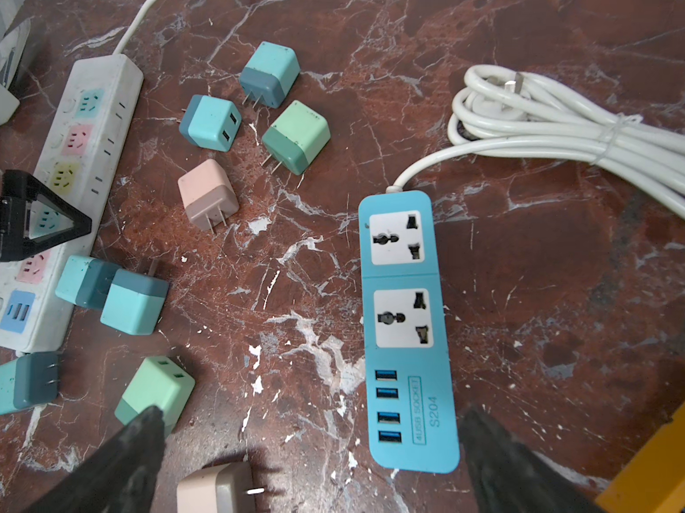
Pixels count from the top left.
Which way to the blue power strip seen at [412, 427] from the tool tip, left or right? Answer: right
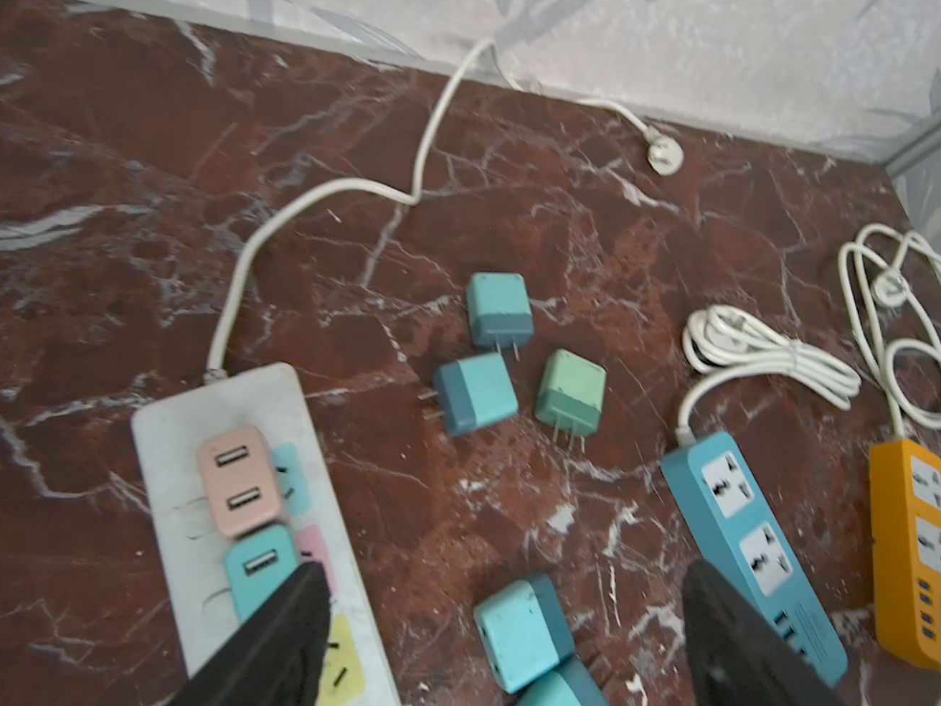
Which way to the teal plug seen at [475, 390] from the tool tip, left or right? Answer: left
